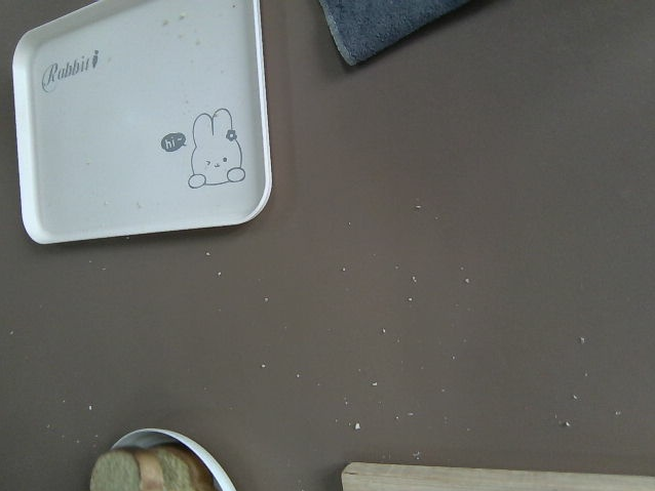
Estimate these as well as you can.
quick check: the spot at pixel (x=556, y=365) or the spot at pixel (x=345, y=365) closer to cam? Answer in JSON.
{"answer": "spot at pixel (x=556, y=365)"}
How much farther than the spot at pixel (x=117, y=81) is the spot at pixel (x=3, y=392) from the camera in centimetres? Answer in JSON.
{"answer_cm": 9.4}
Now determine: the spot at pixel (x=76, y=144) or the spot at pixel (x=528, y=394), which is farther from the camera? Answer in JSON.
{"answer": "spot at pixel (x=76, y=144)"}
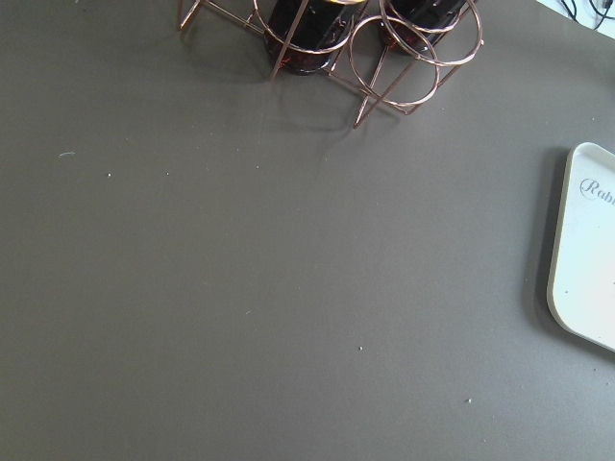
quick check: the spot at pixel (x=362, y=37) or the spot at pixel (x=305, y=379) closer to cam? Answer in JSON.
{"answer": "spot at pixel (x=305, y=379)"}
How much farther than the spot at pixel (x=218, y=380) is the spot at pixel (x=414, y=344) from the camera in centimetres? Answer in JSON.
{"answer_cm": 5.7}
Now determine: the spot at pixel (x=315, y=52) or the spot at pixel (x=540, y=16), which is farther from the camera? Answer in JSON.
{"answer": "spot at pixel (x=540, y=16)"}
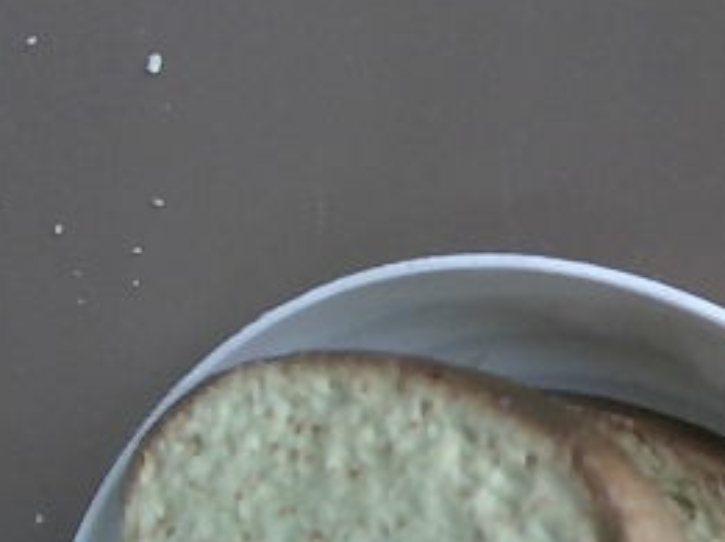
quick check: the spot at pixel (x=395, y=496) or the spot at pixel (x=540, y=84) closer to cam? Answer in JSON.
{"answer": "spot at pixel (x=395, y=496)"}
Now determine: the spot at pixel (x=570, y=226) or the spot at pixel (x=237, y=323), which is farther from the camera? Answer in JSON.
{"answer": "spot at pixel (x=237, y=323)"}
